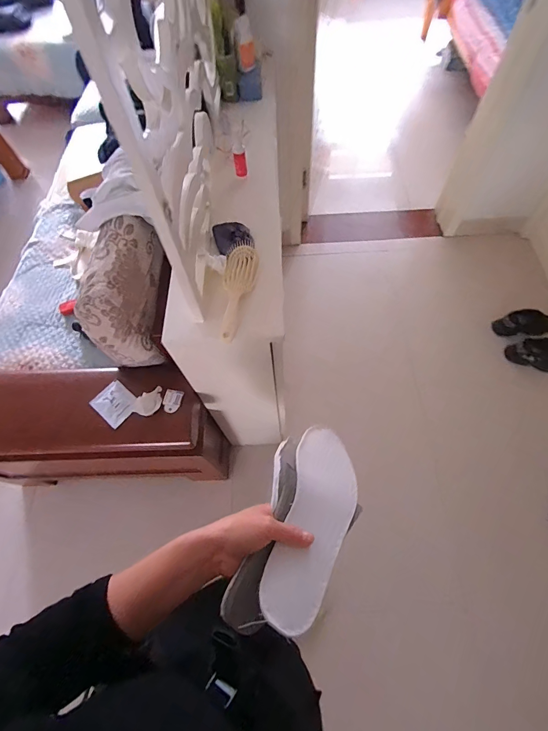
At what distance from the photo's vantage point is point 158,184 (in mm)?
448

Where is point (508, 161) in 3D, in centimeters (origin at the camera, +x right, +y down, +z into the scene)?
(116.1, -101.0, 169.1)

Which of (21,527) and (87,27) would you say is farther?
(21,527)

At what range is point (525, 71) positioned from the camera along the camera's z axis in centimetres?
141.6

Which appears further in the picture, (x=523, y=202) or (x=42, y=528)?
(x=523, y=202)

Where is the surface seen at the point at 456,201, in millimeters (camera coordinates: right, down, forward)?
(1034, -929, 1936)

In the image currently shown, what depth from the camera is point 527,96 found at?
147.4cm

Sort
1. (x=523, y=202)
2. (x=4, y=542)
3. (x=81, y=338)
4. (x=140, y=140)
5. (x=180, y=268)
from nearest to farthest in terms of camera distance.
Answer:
(x=140, y=140)
(x=180, y=268)
(x=81, y=338)
(x=4, y=542)
(x=523, y=202)

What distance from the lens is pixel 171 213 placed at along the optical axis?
48.5cm

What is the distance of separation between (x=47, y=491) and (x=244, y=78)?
1674 millimetres

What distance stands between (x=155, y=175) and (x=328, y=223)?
2.026 metres

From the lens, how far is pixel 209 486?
1.407 m

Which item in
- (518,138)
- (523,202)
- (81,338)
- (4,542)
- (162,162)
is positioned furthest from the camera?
(523,202)

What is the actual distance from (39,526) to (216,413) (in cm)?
87.3

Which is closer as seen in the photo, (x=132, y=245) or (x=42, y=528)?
(x=132, y=245)

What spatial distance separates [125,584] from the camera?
34.5cm

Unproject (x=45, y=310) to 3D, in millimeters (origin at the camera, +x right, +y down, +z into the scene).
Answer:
(-853, -206, 1271)

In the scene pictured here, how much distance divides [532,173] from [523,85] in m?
0.391

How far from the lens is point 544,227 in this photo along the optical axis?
1.735m

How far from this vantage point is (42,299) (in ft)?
4.249

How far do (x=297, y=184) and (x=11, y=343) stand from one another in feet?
4.699

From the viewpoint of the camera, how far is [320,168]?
1987 millimetres

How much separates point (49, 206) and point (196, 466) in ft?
4.396
